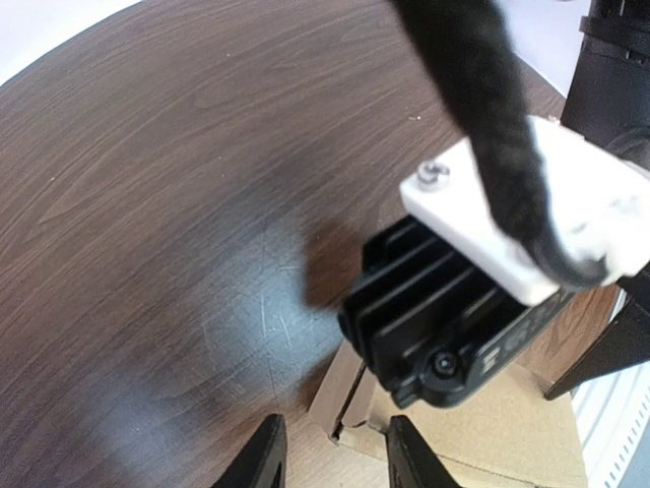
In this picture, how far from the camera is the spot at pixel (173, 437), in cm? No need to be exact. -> approximately 18 cm
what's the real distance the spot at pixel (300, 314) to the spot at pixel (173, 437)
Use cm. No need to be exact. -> approximately 12 cm
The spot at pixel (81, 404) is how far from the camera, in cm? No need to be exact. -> approximately 18 cm
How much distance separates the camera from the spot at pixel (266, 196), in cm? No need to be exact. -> approximately 26 cm
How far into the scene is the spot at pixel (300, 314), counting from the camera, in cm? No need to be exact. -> approximately 23 cm
